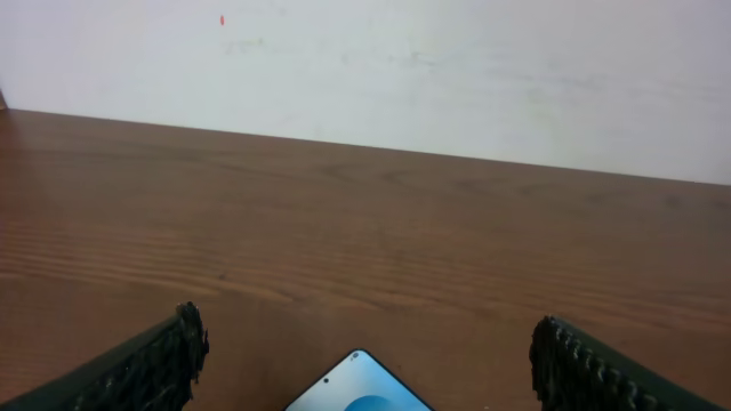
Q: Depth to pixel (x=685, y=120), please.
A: About 59.4 centimetres.
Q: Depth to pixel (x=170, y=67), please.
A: About 54.1 centimetres.
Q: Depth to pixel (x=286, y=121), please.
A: About 58.7 centimetres.
